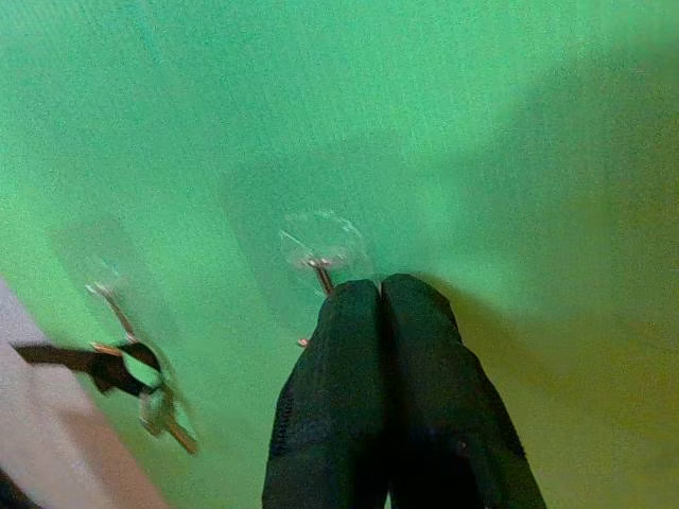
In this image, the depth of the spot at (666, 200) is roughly 6.9 centimetres.
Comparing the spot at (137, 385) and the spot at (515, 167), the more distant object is the spot at (137, 385).
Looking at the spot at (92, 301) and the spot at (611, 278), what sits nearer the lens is the spot at (611, 278).
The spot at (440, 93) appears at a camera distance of 7.7 centimetres.
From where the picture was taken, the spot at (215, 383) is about 16.3 centimetres away.
